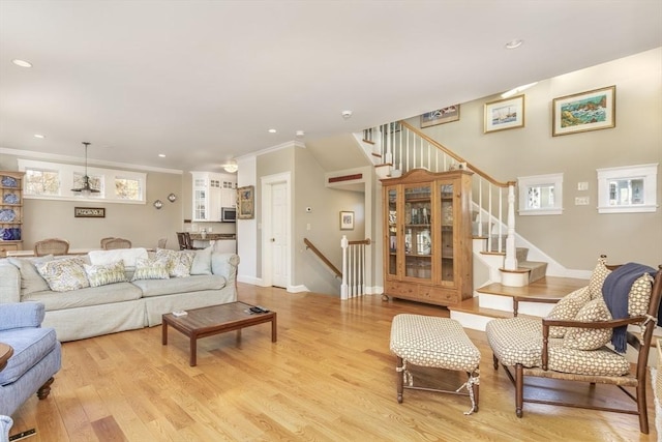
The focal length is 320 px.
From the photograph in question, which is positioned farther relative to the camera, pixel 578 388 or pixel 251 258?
pixel 251 258

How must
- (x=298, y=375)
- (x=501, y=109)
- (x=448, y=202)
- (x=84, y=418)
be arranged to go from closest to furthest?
1. (x=84, y=418)
2. (x=298, y=375)
3. (x=448, y=202)
4. (x=501, y=109)

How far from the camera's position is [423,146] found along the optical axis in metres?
5.12

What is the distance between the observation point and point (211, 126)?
4781mm

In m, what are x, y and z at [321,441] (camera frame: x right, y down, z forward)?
(-0.05, 1.22, 1.77)

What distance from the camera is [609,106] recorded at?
417 centimetres

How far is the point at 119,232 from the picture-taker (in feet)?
24.4

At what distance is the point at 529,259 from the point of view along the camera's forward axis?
4.84 metres

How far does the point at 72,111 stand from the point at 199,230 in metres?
4.74

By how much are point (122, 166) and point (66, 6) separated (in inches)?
245

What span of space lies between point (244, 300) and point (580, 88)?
19.0 ft

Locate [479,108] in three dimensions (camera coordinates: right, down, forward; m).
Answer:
(2.48, -1.88, 5.34)

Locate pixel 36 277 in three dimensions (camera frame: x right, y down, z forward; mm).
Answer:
(-3054, 590, 3322)

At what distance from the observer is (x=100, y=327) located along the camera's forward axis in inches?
135

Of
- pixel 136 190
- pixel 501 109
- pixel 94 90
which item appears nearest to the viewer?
pixel 94 90

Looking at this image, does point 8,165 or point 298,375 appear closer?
point 298,375

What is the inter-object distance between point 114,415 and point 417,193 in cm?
398

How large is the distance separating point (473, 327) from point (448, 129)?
3.52m

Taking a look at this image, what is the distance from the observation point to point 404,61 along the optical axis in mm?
2869

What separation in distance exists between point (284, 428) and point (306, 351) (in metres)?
1.14

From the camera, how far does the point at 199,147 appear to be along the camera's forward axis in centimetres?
605

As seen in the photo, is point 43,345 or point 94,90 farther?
point 94,90

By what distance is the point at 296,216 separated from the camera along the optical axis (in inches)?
226
